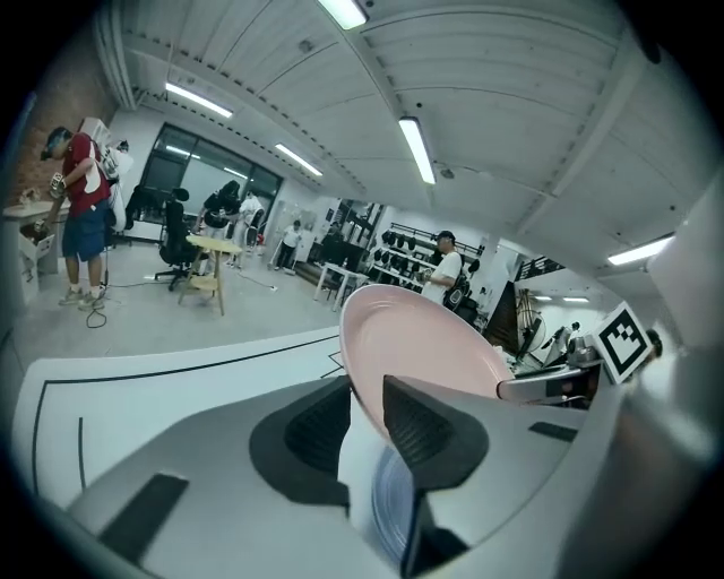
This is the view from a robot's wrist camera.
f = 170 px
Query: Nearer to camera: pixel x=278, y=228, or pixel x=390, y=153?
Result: Pretty sure it's pixel x=390, y=153.
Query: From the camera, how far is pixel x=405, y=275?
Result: Estimated at 3.33 meters.
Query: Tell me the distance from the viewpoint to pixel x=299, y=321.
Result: The depth is 2.24 meters.
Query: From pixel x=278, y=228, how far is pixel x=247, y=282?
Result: The distance is about 2.32 meters.
